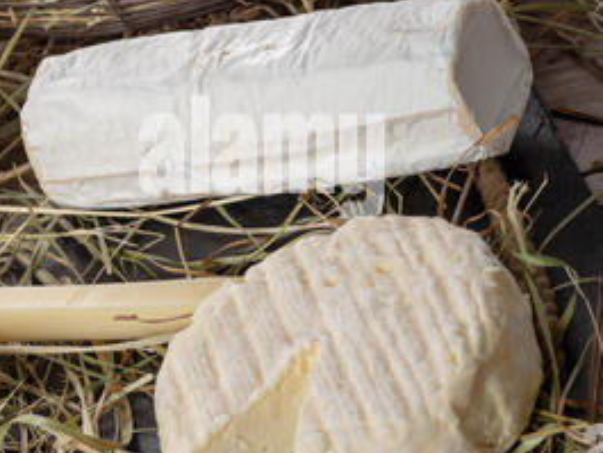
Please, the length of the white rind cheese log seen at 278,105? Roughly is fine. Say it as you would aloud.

one hundred forty-one millimetres

